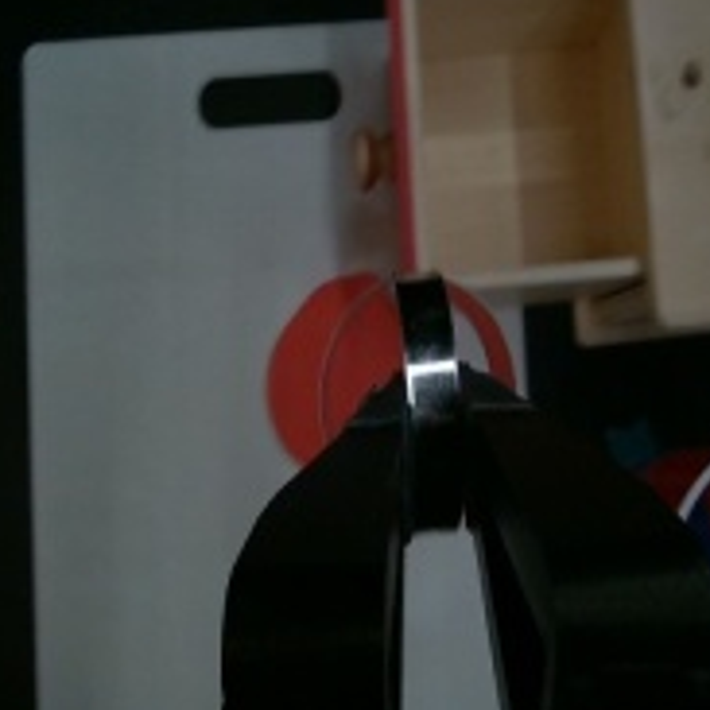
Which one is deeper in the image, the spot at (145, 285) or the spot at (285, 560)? the spot at (145, 285)
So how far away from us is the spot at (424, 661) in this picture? around 13.5 inches
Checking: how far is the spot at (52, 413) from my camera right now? around 13.9 inches
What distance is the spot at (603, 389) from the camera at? around 13.6 inches
